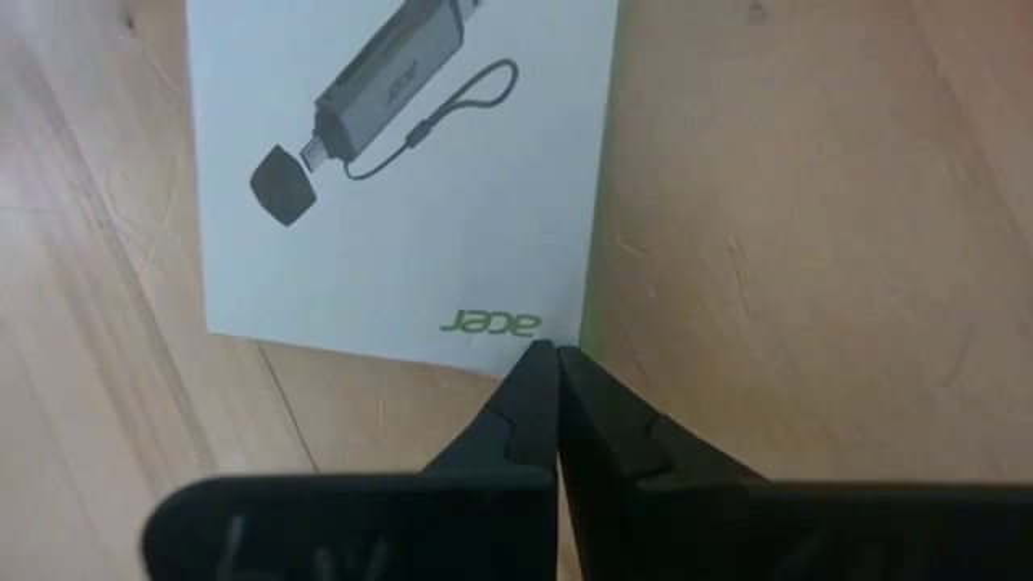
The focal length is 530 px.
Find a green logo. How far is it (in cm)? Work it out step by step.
Pixel: (475, 321)
Opposite edges: (456, 320), (540, 326)
Apparent size = sqrt((540 - 456)**2 + (326 - 320)**2) = 84 px
Real size ~ 1.8 cm
Depth = focal length * real size / apparent size = 530 * 1.8 / 84 = 11.4 cm
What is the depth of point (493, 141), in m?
0.110
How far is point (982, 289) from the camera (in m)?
0.101
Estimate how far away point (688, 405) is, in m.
0.114
